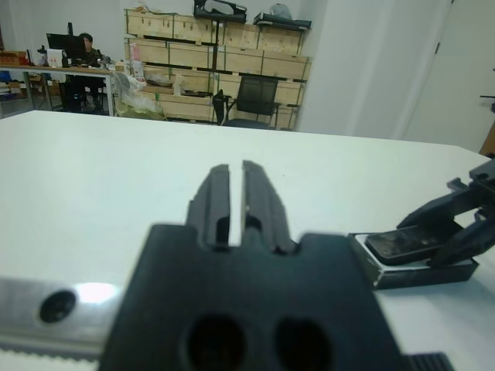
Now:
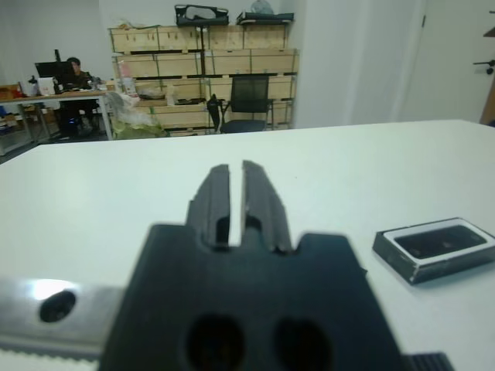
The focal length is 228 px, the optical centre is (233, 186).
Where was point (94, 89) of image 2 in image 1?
[103, 67]
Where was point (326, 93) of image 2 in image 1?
[333, 105]
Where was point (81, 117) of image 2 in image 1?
[86, 94]
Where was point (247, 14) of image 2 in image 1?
[265, 15]
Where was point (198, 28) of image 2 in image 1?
[214, 22]
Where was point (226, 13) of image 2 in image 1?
[244, 11]
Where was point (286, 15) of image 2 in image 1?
[303, 22]
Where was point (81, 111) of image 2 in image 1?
[87, 88]
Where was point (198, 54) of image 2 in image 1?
[211, 48]
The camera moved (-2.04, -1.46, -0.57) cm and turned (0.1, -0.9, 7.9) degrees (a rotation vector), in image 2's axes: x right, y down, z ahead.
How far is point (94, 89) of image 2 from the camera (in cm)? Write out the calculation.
In image 1: (103, 67)
Lens distortion: small
Without the rotation = (103, 67) rotated by (-0.1, 0.9, -7.9) degrees = (93, 87)
Shift in y = 87 − 89 = -2 px, too small to triangulate
Depth ≈ 310.7 cm
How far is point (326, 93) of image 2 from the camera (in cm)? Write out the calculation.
In image 1: (333, 105)
Lens distortion: small
Without the rotation = (333, 105) rotated by (-0.1, 0.9, -7.9) degrees = (325, 92)
Shift in x = 325 − 326 = -1 px, too small to triangulate
Depth ≈ 282.8 cm
